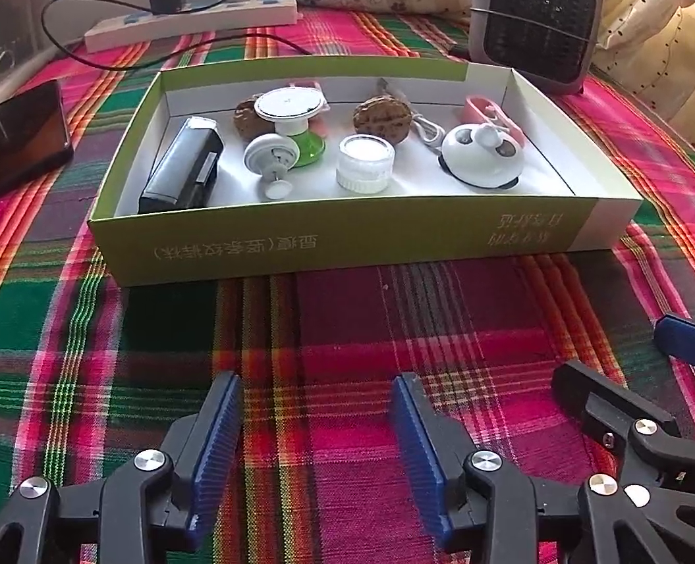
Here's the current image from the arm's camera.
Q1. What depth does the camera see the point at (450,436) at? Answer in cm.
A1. 8.6 centimetres

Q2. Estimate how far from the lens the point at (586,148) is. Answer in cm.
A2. 19.3 centimetres

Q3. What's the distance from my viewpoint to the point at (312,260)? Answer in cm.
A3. 15.2 centimetres

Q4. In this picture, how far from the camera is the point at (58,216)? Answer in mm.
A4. 171 millimetres

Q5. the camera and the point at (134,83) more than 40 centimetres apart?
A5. No

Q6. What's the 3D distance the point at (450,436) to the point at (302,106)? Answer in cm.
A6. 15.6 centimetres

